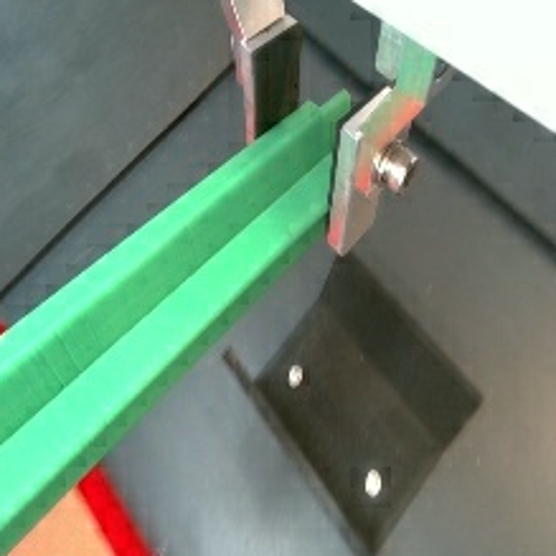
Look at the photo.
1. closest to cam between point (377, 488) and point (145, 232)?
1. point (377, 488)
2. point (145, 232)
2. point (145, 232)
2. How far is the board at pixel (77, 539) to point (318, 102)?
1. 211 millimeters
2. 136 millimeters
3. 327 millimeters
3. 327 millimeters
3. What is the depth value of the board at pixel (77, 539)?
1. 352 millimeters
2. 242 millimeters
2. 242 millimeters
